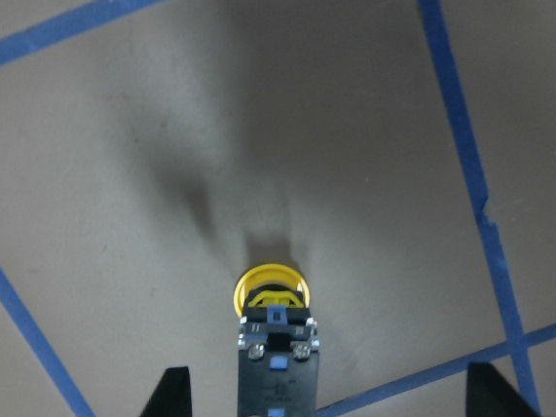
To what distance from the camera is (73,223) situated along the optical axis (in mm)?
221

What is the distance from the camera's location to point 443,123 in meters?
0.22

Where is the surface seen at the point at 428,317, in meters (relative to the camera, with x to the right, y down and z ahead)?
(0.083, 0.060, 0.246)

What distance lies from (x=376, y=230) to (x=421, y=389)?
10.3 centimetres

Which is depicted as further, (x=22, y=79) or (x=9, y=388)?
(x=9, y=388)

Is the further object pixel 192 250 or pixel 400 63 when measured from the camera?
pixel 192 250

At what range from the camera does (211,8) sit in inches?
7.78

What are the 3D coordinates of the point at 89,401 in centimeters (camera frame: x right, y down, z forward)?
(-10.4, 10.6, 24.9)

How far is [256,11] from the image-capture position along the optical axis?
199 millimetres

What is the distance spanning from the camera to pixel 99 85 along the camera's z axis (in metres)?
0.20

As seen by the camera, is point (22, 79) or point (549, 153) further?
point (549, 153)

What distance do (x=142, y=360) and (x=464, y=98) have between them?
8.36 inches

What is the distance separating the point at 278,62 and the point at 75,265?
0.14 metres

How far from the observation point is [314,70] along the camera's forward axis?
8.14 inches

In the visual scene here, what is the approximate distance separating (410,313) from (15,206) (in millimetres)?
207

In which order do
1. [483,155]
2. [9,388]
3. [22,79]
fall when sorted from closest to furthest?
[22,79], [483,155], [9,388]

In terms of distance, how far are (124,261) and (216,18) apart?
0.406ft

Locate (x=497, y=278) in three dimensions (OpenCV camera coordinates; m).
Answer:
(0.118, 0.038, 0.241)

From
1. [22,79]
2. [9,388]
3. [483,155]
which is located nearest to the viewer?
[22,79]

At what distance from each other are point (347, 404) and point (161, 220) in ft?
0.49

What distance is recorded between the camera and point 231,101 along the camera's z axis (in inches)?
8.21

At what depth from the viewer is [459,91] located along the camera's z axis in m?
0.21

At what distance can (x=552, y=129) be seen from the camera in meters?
0.22
